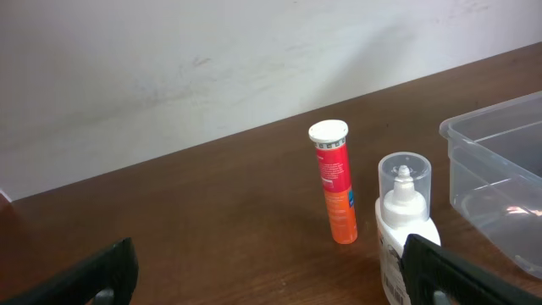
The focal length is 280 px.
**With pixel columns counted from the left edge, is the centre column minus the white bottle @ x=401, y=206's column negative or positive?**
negative

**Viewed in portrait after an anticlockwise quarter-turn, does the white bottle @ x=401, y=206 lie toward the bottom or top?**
top

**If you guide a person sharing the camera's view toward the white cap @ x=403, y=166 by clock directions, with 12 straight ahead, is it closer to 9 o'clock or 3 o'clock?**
3 o'clock

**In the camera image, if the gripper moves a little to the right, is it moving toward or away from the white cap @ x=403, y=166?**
toward

